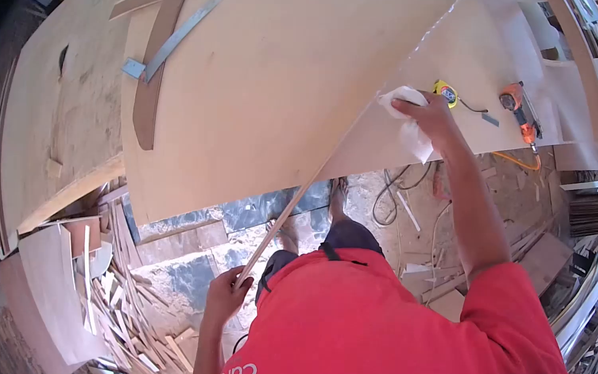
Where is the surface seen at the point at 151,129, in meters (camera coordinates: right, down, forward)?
(-0.352, -0.143, 0.495)

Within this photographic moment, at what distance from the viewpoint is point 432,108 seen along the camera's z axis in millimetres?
368

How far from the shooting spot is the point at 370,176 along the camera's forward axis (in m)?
1.432

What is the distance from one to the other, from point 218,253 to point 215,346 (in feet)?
3.498

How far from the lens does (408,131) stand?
1.310 feet

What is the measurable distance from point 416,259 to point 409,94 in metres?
1.395

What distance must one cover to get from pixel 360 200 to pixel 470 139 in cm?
91.8

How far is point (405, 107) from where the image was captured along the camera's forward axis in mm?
389

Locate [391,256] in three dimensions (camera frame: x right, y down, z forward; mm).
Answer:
(594, 448, 1455)

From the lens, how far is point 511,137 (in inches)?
21.17

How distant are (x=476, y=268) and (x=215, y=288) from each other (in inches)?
19.76

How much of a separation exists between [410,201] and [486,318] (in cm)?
137.2

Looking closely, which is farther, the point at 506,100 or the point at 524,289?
the point at 506,100

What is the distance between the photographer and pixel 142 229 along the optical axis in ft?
4.536

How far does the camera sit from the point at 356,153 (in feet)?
1.674

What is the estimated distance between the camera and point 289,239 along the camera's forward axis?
54.58 inches

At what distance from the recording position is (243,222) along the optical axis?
1.396 metres

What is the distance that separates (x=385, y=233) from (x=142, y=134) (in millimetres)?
1383

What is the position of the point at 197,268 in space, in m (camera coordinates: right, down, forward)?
(-0.658, 0.494, 1.392)
